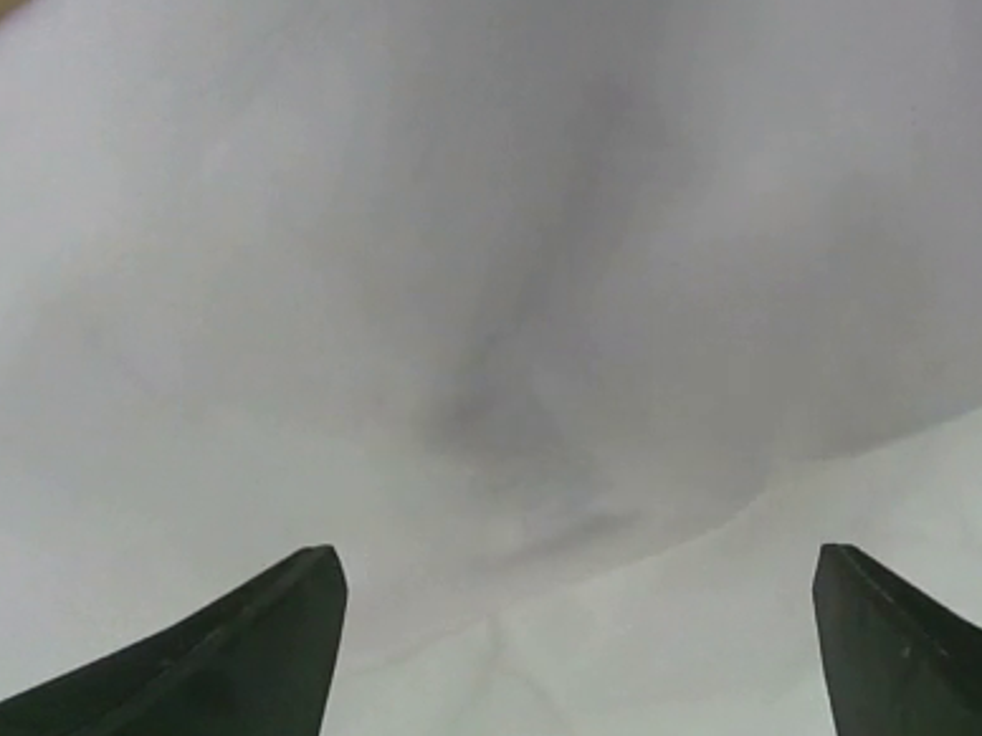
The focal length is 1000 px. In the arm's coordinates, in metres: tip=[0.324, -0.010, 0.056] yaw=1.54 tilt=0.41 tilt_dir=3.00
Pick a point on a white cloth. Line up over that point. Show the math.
White cloth: pixel (459, 206)
Spot straight below the gripper: (570, 445)
Error right in the picture ≈ -0.016 m
Error up in the picture ≈ 0.046 m
Picture right, in the arm's axes = (cos(yaw), sin(yaw)) = (cos(1.54), sin(1.54)) = (0.031, 1.000)
Picture up, in the arm's axes = (-sin(yaw), cos(yaw)) = (-1.000, 0.031)
Move = error right × picture right + error up × picture up = -0.016 × (0.031, 1.000) + 0.046 × (-1.000, 0.031) = (-0.046, -0.015) m
Target = tip + move = (0.324, -0.010) + (-0.046, -0.015) = (0.278, -0.025) m
Distance to move = √((-0.046)² + (-0.015)²) = 0.048 m
Already lined up (within 0.02 m)? 0.048 ≥ 0.02, so no
